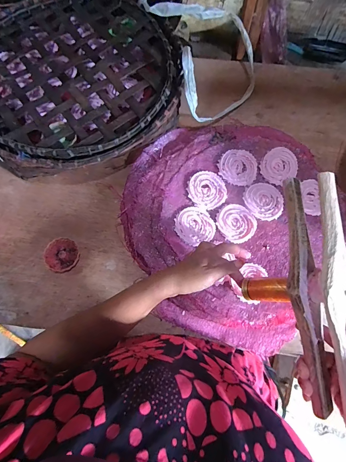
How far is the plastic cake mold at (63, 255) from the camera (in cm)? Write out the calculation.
Edge pixels: (43, 255), (80, 255)
Physical size ≈ 6.8 cm
Apparent size = 80 - 43 = 37 px
Focal length ≈ 270 px
Distance = focal length * physical size / apparent size = 270 * 6.8 / 37 = 49.6 cm
